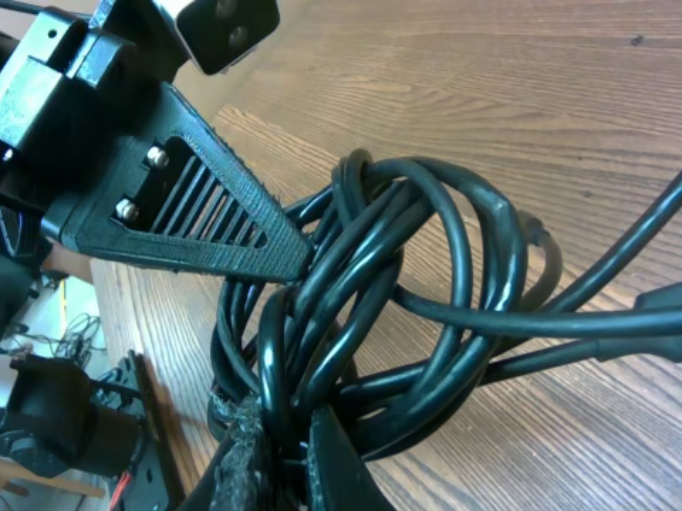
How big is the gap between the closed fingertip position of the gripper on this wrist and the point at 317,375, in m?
0.01

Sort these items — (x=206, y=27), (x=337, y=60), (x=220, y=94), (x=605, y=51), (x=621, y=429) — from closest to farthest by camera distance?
(x=206, y=27)
(x=621, y=429)
(x=605, y=51)
(x=337, y=60)
(x=220, y=94)

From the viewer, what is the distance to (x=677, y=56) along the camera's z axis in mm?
386

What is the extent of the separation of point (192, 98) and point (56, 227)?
2.789 ft

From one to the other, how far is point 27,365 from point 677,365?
0.48 metres

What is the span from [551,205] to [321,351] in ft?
1.06

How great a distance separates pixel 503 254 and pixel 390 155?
427mm

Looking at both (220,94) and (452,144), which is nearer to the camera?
(452,144)

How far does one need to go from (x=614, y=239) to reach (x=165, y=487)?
1.381 ft

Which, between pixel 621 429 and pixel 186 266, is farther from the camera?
pixel 621 429

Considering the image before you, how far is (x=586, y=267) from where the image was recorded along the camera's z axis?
0.34m

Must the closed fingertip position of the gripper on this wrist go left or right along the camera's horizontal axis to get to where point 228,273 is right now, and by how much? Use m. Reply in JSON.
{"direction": "left", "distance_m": 0.031}

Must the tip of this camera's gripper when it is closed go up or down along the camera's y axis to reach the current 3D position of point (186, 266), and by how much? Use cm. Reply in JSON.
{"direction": "up", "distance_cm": 3.1}

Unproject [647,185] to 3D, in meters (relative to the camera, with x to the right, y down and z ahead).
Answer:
(0.216, -0.050, 0.343)

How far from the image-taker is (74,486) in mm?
1597

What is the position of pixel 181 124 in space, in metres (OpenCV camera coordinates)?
(-0.055, -0.045, 0.154)

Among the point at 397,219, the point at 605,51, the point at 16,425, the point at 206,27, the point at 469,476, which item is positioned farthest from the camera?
the point at 605,51

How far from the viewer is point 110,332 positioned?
68.2cm

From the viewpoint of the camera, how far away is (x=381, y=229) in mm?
122

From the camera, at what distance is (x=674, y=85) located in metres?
0.37

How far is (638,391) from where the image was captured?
280mm

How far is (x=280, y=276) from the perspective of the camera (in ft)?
0.52

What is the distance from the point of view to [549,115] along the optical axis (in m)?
0.43

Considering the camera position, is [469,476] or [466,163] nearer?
[469,476]

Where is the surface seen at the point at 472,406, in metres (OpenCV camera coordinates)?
(0.090, 0.104, 0.326)

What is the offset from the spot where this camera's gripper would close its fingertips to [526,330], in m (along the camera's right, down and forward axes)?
(0.047, -0.019, 0.005)

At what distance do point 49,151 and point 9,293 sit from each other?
3.54m
